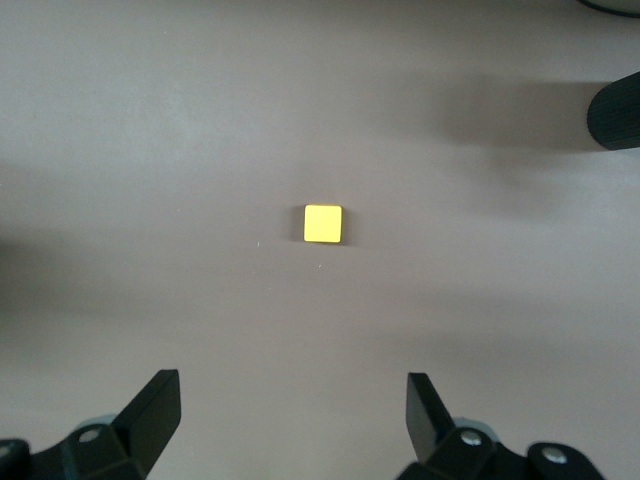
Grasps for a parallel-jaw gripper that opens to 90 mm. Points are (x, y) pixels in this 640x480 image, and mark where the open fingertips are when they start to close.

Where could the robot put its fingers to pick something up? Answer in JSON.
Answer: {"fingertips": [[300, 222], [347, 222]]}

